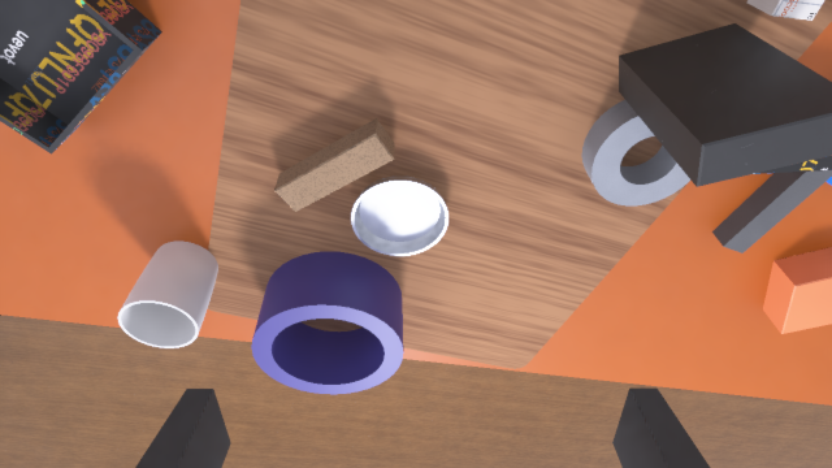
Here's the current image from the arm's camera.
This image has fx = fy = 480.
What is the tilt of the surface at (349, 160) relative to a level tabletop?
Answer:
About 0°.
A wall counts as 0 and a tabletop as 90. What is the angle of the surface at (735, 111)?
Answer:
About 0°.
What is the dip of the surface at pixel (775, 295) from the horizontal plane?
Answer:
About 90°.
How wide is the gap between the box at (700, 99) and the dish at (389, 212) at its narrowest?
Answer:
About 0.11 metres.
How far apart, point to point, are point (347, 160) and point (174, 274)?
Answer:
About 0.13 metres.
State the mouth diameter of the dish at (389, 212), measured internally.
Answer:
About 0.06 metres.
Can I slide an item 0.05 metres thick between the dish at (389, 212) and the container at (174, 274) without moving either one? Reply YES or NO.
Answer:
YES.
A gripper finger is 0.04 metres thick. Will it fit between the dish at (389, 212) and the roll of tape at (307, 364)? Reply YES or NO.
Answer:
NO.
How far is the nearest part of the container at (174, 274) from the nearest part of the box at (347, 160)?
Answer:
About 0.08 metres.
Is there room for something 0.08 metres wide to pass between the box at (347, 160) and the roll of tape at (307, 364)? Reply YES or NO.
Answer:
NO.
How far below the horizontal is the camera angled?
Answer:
About 49°.
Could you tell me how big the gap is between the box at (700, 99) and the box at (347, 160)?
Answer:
About 0.13 metres.
